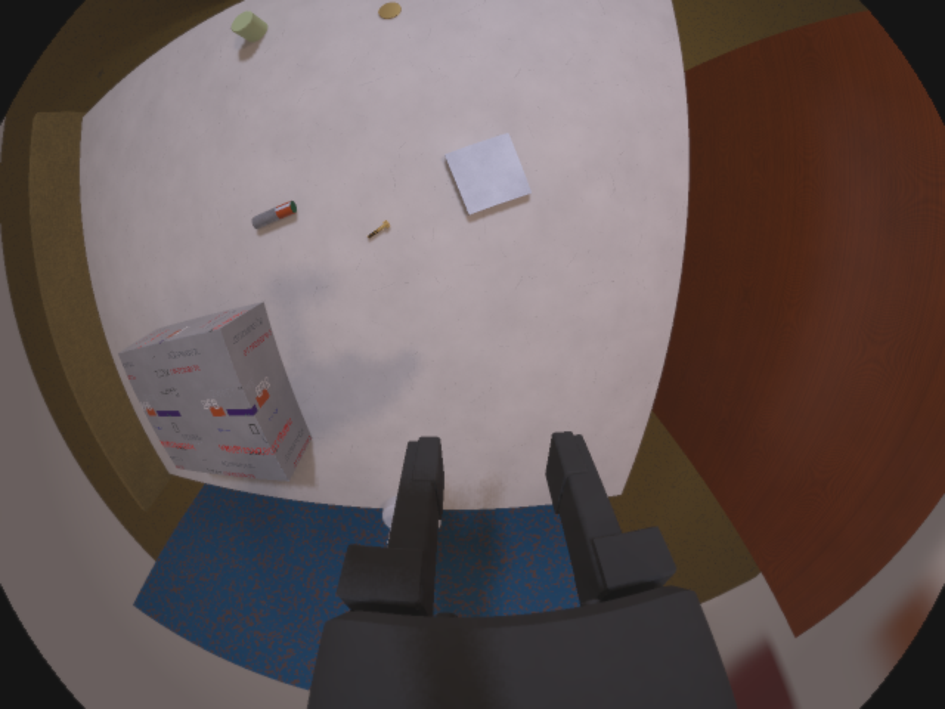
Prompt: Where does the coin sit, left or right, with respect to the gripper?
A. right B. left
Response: B

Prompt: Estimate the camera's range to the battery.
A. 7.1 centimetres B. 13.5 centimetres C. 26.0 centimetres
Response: C

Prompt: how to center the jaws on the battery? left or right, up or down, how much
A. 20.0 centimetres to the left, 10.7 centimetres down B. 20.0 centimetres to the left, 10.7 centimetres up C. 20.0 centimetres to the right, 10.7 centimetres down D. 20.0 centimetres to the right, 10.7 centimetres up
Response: B

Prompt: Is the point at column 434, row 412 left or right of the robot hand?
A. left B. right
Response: A

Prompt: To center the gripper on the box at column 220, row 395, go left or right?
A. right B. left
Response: B

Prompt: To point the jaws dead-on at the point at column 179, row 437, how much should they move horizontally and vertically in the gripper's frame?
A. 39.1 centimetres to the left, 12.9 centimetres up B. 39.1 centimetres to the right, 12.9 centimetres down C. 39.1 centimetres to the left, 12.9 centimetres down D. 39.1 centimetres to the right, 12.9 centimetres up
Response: C

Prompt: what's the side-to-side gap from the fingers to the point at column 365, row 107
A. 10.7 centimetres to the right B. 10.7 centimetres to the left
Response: B

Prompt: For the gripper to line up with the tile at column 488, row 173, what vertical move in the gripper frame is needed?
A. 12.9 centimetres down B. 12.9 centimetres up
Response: B

